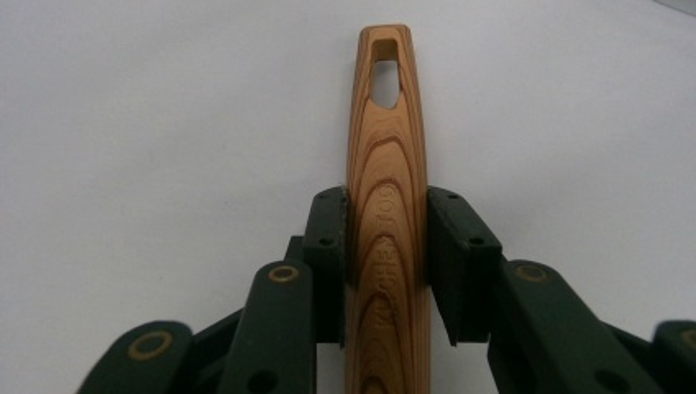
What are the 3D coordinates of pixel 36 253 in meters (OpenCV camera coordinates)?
(-0.100, 0.018, 0.113)

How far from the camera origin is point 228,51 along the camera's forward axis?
12.3 cm

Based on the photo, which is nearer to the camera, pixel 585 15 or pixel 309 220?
pixel 309 220

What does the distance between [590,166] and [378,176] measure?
7.6 centimetres

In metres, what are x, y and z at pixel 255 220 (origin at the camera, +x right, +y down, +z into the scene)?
(-0.030, 0.008, 0.114)

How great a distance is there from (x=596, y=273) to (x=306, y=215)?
9.3 centimetres

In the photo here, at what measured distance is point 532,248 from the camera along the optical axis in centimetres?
11.2

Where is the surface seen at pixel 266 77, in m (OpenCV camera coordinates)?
(-0.028, -0.041, 0.121)

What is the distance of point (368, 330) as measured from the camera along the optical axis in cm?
8.0

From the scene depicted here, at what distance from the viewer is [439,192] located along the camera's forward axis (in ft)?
0.304

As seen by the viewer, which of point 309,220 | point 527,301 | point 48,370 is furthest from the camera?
point 48,370

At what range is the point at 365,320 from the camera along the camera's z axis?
8.1 cm

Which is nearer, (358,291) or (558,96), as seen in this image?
(358,291)

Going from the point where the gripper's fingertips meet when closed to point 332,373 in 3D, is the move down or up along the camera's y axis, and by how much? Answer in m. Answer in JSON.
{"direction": "down", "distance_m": 0.046}

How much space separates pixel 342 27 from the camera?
0.124 m

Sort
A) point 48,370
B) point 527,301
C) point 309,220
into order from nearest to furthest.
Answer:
point 527,301 < point 309,220 < point 48,370

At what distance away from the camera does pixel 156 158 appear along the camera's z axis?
118mm

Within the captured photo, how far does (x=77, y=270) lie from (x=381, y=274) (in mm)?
98

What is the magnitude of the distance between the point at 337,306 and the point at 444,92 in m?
0.081

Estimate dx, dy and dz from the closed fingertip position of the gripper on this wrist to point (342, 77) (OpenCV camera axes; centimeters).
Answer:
(-1.2, -4.8, 0.8)

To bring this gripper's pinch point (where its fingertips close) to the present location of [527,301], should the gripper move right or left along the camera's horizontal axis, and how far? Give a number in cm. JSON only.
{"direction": "right", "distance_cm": 2.2}

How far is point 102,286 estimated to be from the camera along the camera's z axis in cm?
11.2

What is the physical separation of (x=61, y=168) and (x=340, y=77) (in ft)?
0.321

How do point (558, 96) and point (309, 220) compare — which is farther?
point (558, 96)

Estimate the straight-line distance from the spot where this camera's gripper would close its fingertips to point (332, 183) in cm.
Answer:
1.9

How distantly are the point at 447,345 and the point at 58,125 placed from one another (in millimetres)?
144

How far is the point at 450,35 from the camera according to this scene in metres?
0.123
